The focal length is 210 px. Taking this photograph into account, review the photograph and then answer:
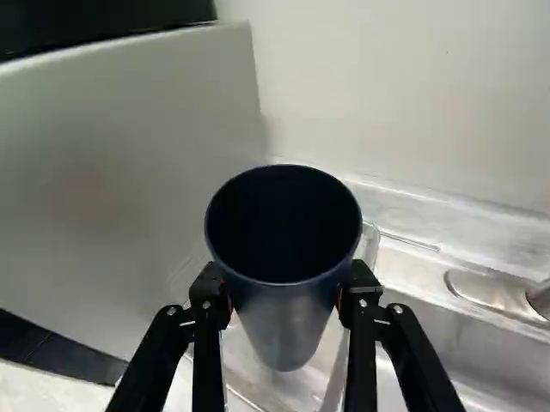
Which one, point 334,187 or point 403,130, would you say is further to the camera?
point 403,130

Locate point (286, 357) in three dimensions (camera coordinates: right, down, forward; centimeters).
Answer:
(0.3, 10.2, 14.4)

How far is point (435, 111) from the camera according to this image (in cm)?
28.7

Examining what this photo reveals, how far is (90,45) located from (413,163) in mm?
412

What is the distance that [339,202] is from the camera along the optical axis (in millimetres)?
119

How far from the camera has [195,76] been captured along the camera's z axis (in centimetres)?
21.2

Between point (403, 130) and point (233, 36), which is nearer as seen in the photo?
point (233, 36)

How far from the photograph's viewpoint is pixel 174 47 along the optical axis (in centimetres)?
18.5

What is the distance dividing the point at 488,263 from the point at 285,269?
15.75 inches

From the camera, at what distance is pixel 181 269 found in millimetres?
272

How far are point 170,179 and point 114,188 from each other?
5.4 centimetres

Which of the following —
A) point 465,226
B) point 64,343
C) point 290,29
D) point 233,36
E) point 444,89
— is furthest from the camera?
point 465,226

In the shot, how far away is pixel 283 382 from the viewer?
0.804 feet

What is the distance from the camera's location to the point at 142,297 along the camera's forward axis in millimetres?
226

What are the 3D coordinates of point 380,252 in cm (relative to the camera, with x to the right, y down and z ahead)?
(18.0, 7.3, 37.8)

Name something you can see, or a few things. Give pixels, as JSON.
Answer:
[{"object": "cup", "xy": [284, 292]}]

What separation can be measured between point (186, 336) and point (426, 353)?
0.122m

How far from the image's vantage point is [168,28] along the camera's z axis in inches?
8.14
